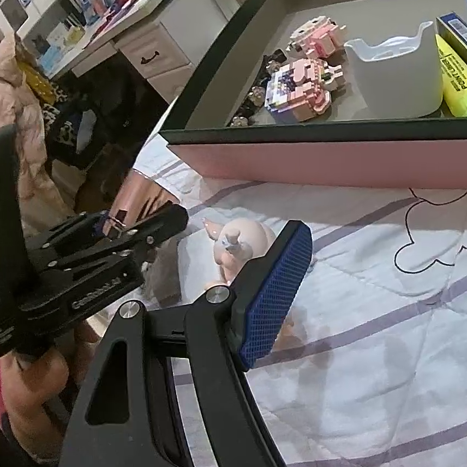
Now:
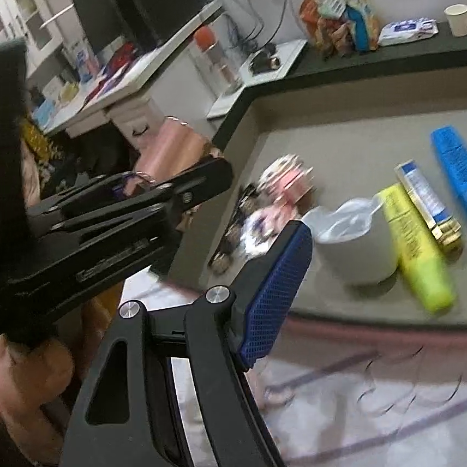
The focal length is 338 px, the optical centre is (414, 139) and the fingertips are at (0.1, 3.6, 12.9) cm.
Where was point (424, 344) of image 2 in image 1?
out of view
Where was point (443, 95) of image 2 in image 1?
out of view
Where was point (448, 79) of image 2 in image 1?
out of view
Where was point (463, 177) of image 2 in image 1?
out of view
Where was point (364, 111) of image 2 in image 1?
out of view
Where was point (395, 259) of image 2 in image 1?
[440, 94]
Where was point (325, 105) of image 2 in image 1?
out of view
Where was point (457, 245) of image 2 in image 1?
out of view
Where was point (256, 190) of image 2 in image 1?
[284, 52]
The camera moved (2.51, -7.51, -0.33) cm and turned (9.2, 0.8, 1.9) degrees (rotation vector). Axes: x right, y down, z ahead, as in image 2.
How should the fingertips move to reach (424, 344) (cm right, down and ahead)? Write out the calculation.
In image 1: out of view, so can't triangulate
Estimated depth ≈ 17.8 cm
Right of the camera ≈ 0.6 cm
Down from the camera ≈ 12.4 cm
Offset = (right, down, depth) - fingertips = (0.6, 12.4, 17.8) - (0.1, 3.6, 12.9) = (0.5, 8.8, 4.9) cm
Between the fingers? no
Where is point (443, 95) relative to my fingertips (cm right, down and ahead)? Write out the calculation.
In image 1: out of view, so can't triangulate
Estimated depth ≈ 32.6 cm
Right of the camera ≈ 2.8 cm
Down from the camera ≈ -4.4 cm
Offset = (right, down, depth) - fingertips = (2.8, -4.4, 32.6) - (0.1, 3.6, 12.9) = (2.7, -8.0, 19.7) cm
Between the fingers? no
